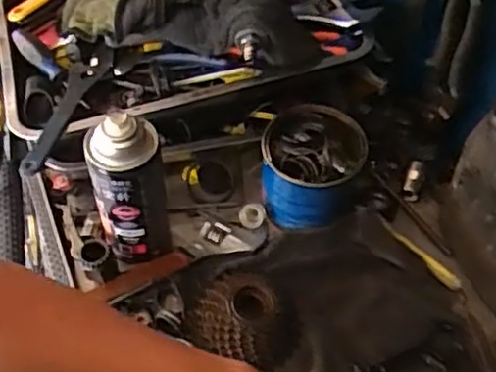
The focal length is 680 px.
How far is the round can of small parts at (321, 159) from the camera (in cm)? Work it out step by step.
Opposite edges: (314, 103), (314, 229)
True size ≈ 12.8 cm
Size in pixels = 229 - 103 = 126 px
Depth = focal length · true size / size in pixels = 680 · 12.8 / 126 = 69.1 cm
